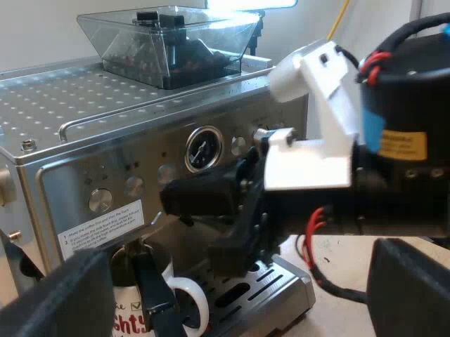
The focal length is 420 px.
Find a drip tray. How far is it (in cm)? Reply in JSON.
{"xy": [281, 279], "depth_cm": 56.1}
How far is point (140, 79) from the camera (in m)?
0.443
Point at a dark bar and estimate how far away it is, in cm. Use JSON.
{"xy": [156, 295], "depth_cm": 33.6}
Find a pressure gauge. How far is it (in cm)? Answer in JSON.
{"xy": [203, 148], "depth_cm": 38.4}
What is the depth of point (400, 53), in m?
0.218
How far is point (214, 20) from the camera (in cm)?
42.9
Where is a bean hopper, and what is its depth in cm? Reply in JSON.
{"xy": [169, 42], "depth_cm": 39.5}
